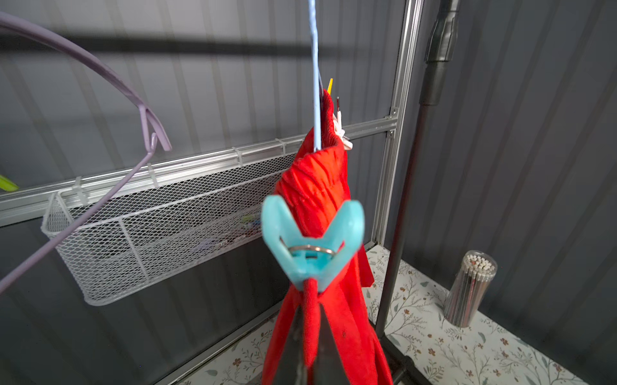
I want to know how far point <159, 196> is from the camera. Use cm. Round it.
36 centimeters
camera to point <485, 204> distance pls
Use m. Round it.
0.57 meters
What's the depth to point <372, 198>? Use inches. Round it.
32 inches
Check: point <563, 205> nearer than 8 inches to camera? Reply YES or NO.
NO
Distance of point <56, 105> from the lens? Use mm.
274 millimeters
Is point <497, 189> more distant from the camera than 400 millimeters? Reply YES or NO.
YES
